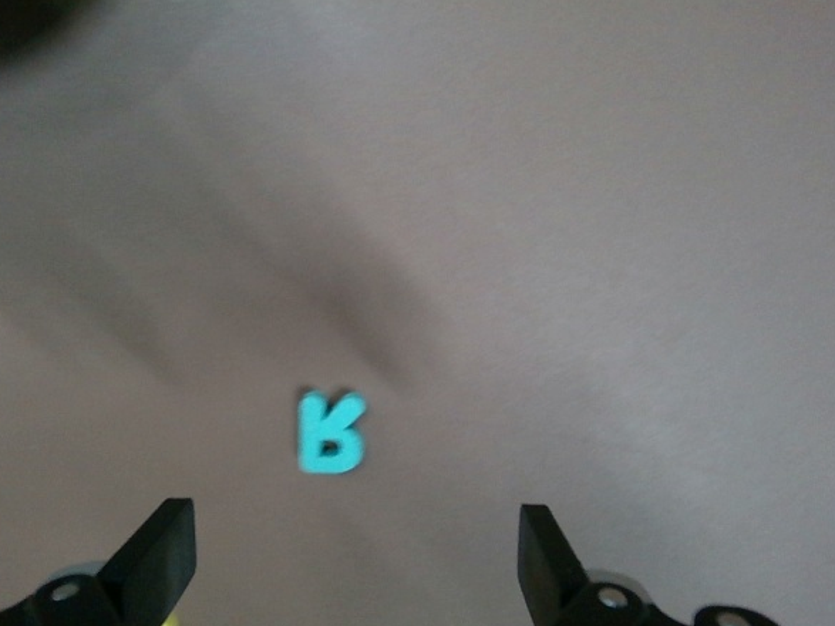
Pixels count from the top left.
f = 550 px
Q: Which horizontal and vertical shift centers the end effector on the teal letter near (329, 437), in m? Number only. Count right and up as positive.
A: (-0.016, +0.009)
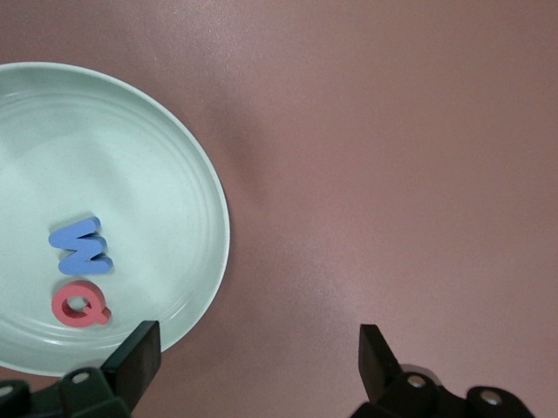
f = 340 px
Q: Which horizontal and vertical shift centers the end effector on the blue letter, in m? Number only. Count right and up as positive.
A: (-0.124, +0.041)
